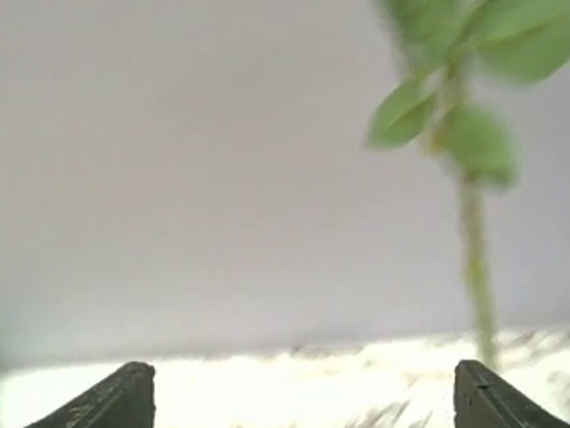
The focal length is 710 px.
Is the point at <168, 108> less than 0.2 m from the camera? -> no
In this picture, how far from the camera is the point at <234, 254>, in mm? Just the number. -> 609
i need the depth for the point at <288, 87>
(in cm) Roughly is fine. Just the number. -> 53
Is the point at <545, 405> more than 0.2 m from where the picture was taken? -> yes
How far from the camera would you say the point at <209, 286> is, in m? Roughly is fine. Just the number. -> 0.63
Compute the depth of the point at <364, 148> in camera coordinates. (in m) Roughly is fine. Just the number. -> 0.55
